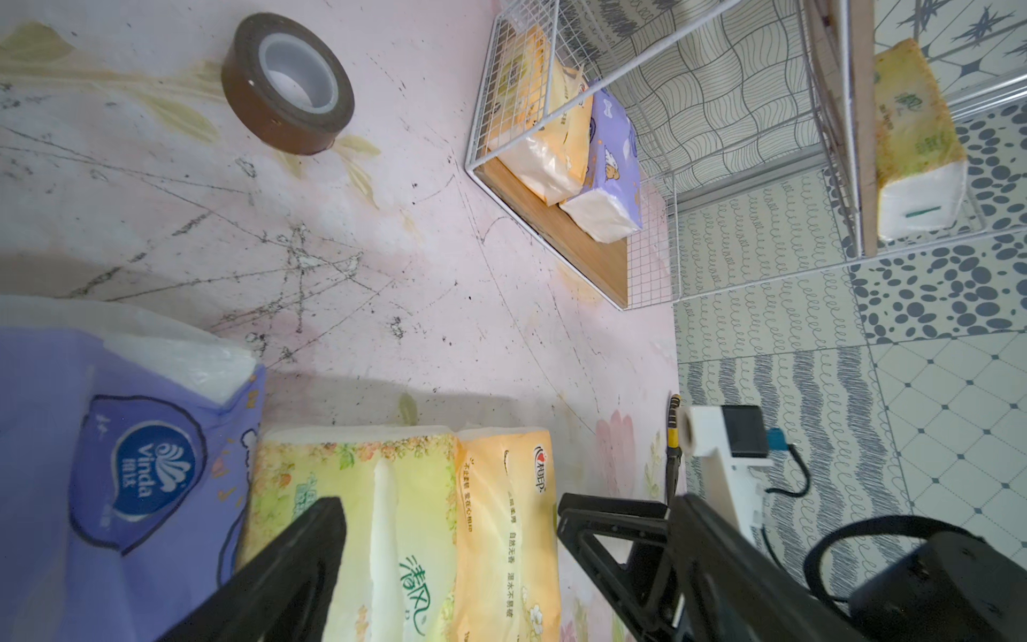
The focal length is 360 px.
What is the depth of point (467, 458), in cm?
20.2
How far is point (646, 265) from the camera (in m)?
0.621
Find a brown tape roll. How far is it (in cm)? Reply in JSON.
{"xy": [283, 76], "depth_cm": 19.2}
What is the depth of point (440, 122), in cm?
29.4
